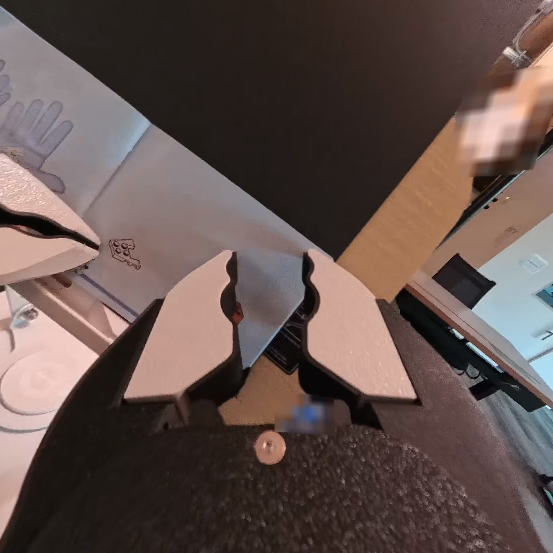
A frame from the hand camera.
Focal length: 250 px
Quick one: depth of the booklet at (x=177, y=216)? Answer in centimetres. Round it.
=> 14 centimetres.
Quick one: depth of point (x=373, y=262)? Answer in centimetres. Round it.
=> 15 centimetres.
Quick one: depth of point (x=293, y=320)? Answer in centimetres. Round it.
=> 15 centimetres.
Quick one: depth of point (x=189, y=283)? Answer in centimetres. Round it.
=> 10 centimetres.
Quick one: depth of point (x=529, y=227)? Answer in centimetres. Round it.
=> 357 centimetres.
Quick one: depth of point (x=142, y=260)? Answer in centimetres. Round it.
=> 14 centimetres.
